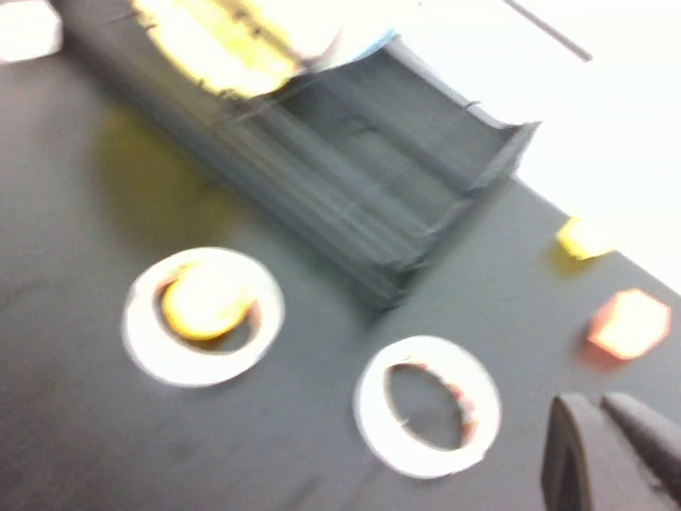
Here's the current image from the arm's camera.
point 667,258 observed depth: 72 cm
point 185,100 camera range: 56 cm
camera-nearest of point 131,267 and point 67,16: Point 131,267
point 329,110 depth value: 63 cm
